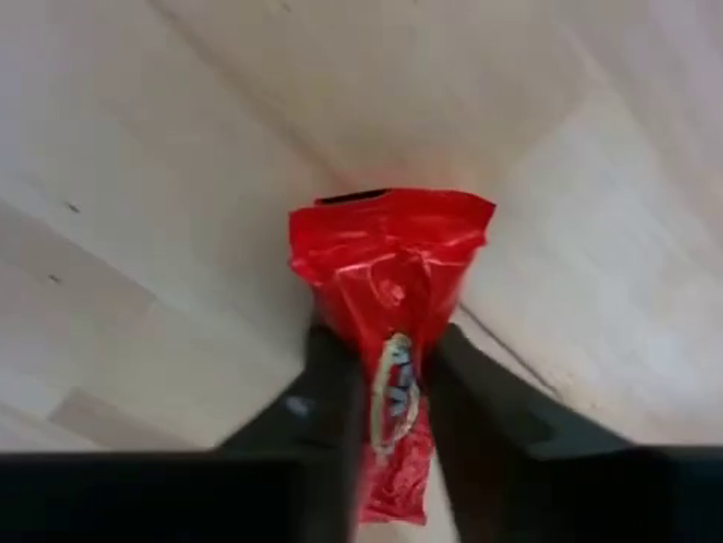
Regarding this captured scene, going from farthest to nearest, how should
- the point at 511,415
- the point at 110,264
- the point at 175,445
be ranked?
1. the point at 175,445
2. the point at 110,264
3. the point at 511,415

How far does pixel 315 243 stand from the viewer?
3.20 inches

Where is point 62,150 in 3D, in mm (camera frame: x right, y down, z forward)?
(-50, -20, 80)

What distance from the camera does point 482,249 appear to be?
99mm

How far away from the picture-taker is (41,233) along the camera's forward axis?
0.284 feet

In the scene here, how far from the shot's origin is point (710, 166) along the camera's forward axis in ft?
0.317

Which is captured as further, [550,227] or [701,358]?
[701,358]

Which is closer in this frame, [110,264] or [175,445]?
[110,264]

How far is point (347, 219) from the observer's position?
0.268ft

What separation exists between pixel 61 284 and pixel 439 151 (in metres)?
0.075

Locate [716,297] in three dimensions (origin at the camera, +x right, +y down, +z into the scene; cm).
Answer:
(8.2, 0.6, 11.3)

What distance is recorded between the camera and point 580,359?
0.385ft

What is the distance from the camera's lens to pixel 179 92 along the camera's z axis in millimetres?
78

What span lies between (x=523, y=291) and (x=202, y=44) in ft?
0.254

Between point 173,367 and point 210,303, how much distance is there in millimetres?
18

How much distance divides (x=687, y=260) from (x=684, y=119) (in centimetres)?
3.2

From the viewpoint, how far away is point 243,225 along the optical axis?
0.091 m
